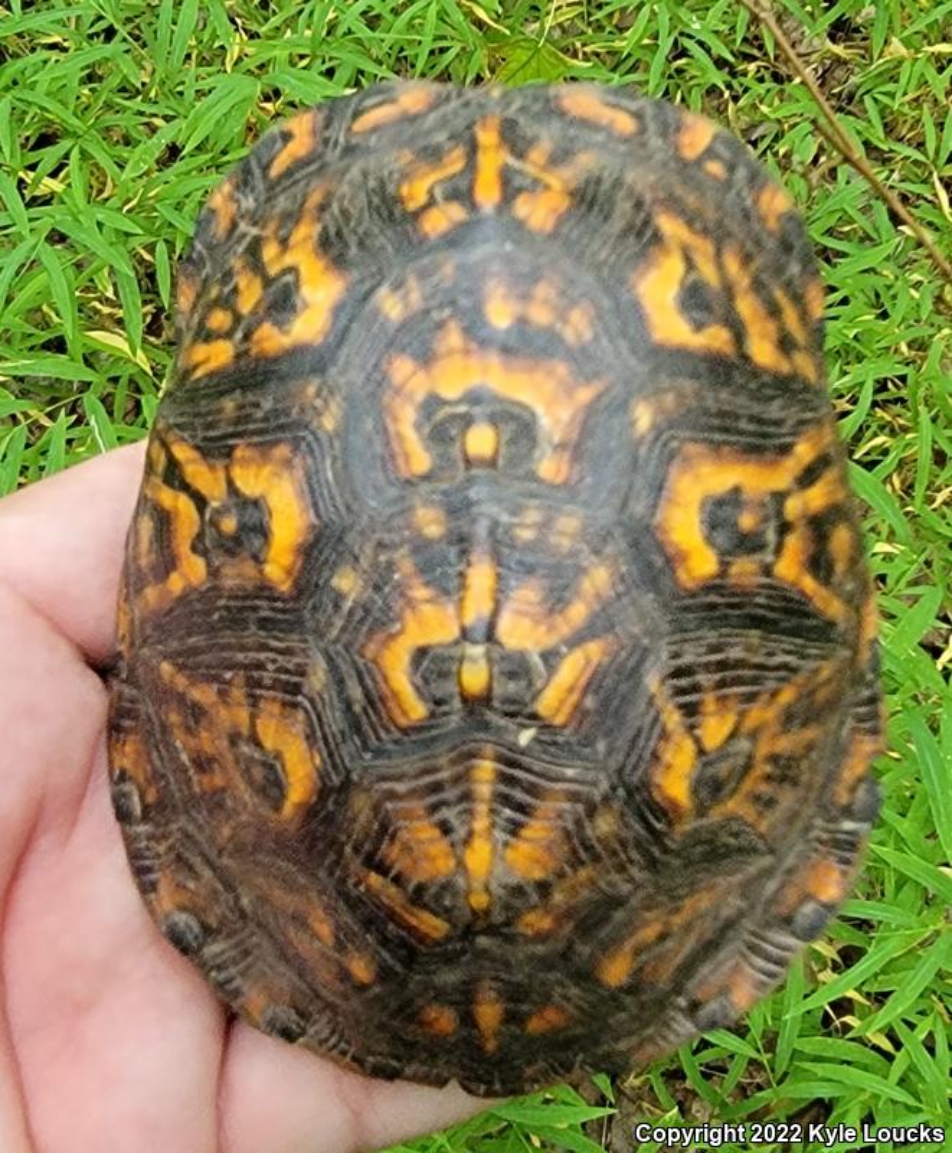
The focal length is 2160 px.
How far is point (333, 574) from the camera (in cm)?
27.5
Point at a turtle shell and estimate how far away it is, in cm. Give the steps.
Pixel: (499, 588)
Opposite edges: (484, 1093), (506, 91)
Apparent span = sqrt((506 - 484)**2 + (1093 - 91)**2) = 1002 px
Physical span ~ 13.2 cm
Distance = focal length * physical span / apparent span = 2160 * 13.2 / 1002 = 28.5 cm
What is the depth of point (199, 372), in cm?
30.3
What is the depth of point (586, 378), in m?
0.272
